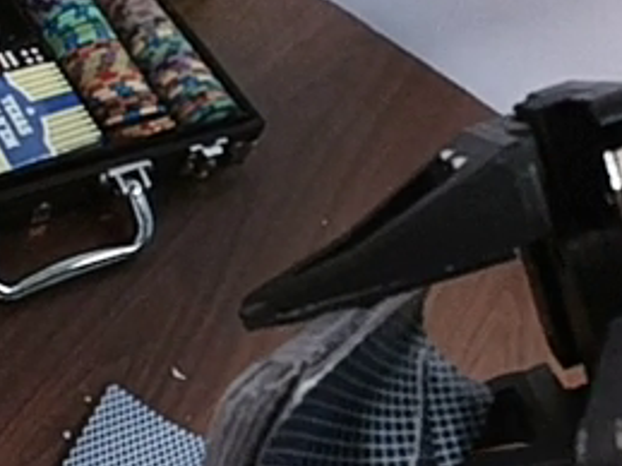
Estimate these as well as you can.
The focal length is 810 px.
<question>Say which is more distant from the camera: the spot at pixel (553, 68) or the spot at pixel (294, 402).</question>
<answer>spot at pixel (553, 68)</answer>
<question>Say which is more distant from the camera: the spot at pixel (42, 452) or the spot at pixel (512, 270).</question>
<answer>spot at pixel (512, 270)</answer>
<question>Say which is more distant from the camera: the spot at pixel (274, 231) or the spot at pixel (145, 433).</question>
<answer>spot at pixel (274, 231)</answer>
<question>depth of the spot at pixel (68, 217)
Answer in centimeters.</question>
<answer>42.3</answer>
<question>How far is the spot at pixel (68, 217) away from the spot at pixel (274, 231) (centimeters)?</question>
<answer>12.4</answer>
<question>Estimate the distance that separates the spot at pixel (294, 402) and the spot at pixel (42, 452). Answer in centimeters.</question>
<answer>24.0</answer>
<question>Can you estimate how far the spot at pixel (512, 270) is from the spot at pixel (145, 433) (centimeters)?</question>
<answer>29.4</answer>
